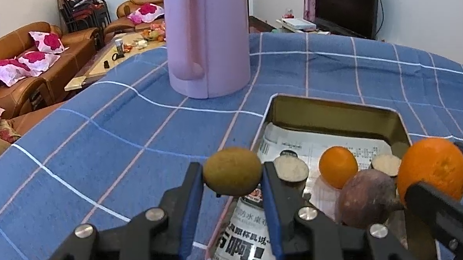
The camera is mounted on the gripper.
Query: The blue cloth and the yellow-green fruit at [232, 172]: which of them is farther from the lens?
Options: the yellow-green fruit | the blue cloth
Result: the blue cloth
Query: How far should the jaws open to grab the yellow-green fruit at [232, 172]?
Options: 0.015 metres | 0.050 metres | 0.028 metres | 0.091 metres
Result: 0.028 metres
